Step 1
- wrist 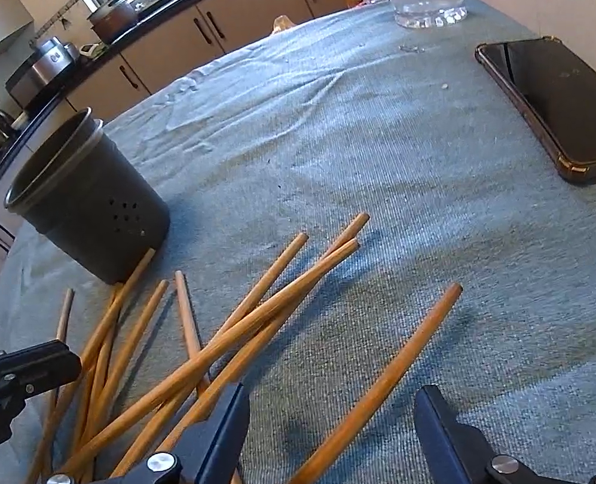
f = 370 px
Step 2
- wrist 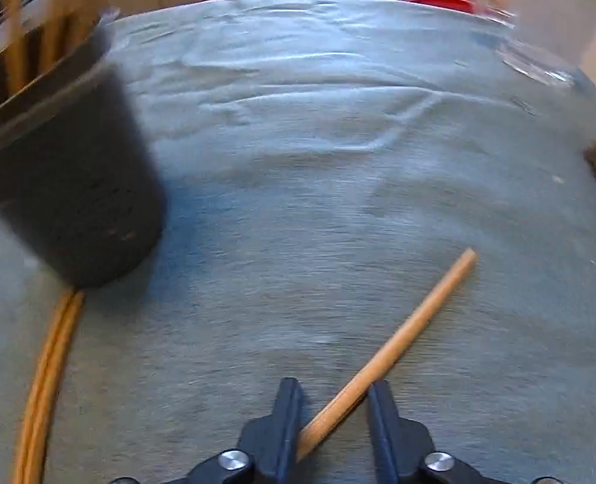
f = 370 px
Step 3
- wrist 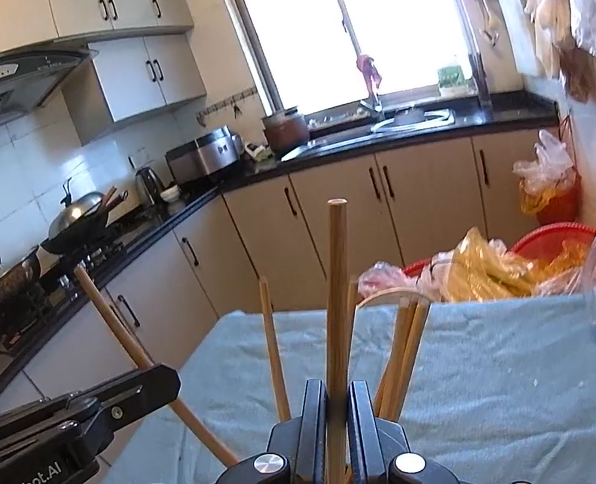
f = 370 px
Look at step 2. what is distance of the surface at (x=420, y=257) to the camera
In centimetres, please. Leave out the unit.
15
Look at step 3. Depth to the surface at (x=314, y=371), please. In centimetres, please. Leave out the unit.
43
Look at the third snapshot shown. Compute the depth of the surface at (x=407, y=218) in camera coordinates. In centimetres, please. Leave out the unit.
138
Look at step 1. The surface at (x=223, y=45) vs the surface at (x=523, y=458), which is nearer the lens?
surface at (x=523, y=458)
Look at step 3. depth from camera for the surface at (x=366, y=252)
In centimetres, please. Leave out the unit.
153
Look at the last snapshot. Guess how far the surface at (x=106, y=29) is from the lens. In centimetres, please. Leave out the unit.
127
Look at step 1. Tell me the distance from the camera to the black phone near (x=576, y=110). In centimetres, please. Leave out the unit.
16
